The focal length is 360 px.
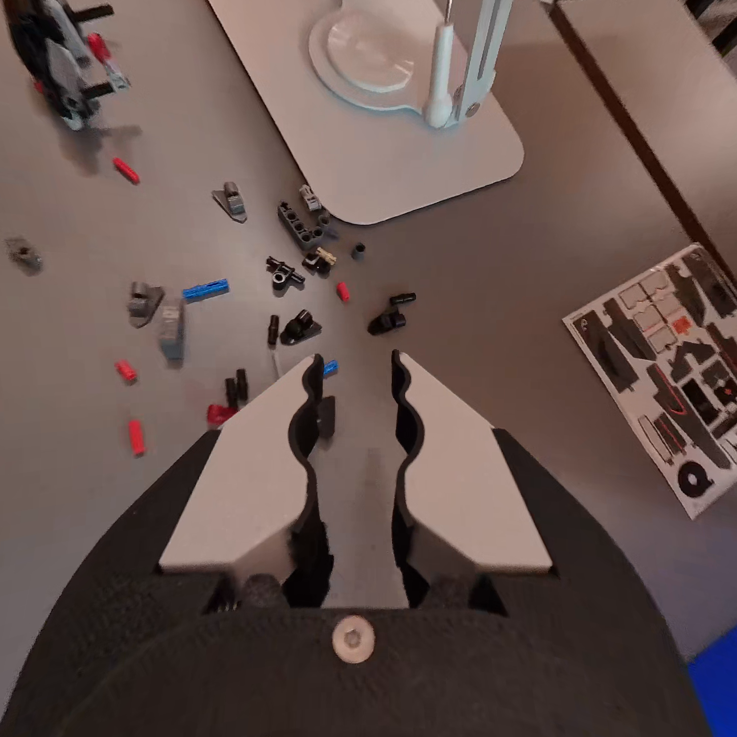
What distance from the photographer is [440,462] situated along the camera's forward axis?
0.271 feet

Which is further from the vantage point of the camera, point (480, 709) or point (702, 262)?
point (702, 262)

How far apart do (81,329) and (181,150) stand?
122 mm

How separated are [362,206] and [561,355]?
6.36 inches

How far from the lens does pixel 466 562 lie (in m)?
0.062

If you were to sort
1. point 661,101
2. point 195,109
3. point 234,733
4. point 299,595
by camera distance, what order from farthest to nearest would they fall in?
1. point 661,101
2. point 195,109
3. point 299,595
4. point 234,733

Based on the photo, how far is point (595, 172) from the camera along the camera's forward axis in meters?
0.298

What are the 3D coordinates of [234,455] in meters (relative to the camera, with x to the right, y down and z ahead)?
(-0.032, 0.021, 0.082)

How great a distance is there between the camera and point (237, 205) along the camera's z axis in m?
0.211

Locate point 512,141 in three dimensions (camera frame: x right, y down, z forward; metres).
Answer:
(0.106, -0.166, 0.281)

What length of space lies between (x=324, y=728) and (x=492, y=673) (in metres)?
0.022

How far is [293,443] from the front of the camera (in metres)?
0.086

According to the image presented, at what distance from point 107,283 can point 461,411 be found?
0.193m

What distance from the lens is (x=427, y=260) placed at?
0.783 ft

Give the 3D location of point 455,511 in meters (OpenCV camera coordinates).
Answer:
(0.017, 0.029, 0.071)

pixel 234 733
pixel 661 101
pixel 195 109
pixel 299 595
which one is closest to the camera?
pixel 234 733

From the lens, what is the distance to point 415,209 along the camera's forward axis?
9.74 inches

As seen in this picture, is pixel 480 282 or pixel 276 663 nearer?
pixel 276 663

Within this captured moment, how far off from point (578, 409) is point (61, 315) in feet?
0.979

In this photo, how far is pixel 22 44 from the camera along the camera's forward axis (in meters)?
0.189

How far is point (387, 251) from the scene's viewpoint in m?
0.234

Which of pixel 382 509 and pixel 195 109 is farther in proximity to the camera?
pixel 195 109

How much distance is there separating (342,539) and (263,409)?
0.112 metres
